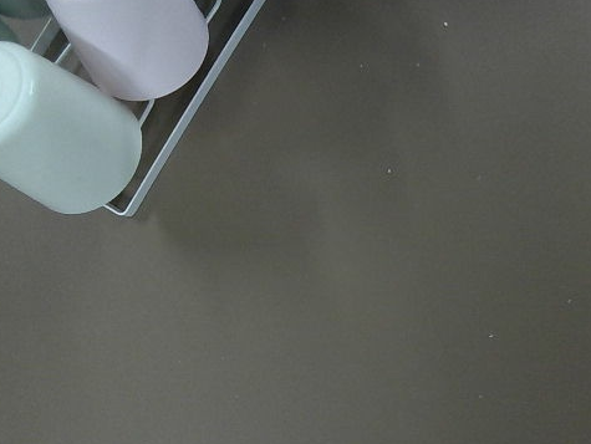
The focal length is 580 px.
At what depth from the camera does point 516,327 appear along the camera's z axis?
0.380m

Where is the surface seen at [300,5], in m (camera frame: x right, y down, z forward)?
(0.004, -0.157, 0.416)

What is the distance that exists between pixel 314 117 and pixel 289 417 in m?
0.208

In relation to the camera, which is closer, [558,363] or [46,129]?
[46,129]

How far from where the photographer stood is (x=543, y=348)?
0.377 meters

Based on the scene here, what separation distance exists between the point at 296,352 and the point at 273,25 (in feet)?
0.768

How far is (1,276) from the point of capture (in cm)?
43.3

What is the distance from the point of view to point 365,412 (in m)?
0.391

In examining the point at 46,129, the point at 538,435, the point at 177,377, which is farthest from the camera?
the point at 177,377

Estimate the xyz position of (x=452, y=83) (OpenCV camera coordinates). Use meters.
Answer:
(0.109, -0.096, 0.398)

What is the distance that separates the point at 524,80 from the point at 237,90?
0.658ft

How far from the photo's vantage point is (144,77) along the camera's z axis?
316 millimetres

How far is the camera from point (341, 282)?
39.9 centimetres

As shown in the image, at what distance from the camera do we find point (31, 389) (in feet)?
1.390

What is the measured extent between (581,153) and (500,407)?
0.176 m

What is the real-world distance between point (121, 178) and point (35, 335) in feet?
0.568

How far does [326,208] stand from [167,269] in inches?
4.80

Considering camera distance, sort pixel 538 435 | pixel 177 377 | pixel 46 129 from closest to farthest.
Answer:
1. pixel 46 129
2. pixel 538 435
3. pixel 177 377

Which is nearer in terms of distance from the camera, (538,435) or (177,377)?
(538,435)

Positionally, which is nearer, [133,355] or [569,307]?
[569,307]

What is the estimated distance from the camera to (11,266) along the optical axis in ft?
1.419

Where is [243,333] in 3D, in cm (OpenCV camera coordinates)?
(-3.6, 7.8, 40.6)

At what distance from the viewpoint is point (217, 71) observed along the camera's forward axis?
41.5cm
